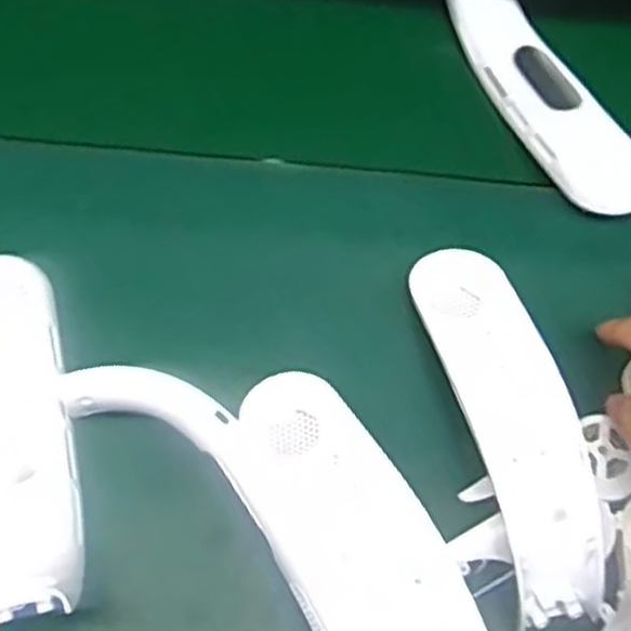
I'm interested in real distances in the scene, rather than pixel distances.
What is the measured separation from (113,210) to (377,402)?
187mm

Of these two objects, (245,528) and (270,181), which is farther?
(270,181)

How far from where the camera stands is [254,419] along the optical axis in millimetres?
421

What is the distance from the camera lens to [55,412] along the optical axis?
1.424 feet

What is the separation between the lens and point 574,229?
0.500 metres

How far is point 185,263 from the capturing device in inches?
19.07

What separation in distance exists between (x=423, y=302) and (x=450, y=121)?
0.250 m

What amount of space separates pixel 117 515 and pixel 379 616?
0.150m

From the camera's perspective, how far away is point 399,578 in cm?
38.9

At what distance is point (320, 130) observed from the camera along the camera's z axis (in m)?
0.688

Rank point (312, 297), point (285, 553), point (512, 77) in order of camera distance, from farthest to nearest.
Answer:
1. point (512, 77)
2. point (312, 297)
3. point (285, 553)

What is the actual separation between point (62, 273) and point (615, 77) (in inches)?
15.62

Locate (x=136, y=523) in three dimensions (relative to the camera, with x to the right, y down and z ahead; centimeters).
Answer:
(-9.3, 10.8, 44.0)

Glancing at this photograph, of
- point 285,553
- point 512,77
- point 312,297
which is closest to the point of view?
point 285,553

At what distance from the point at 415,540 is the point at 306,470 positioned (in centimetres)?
6.1

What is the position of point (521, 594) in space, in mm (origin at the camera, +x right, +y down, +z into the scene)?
(98, 133, 407)

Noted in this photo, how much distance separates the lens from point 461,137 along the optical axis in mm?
665

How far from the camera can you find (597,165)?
0.492 m

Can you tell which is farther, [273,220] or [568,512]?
[273,220]

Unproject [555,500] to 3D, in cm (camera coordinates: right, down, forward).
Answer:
(11.2, 8.7, 40.1)

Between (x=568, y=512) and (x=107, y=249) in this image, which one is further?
(x=107, y=249)

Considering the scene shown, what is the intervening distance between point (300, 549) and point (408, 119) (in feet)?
1.289

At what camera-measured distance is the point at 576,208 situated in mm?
500
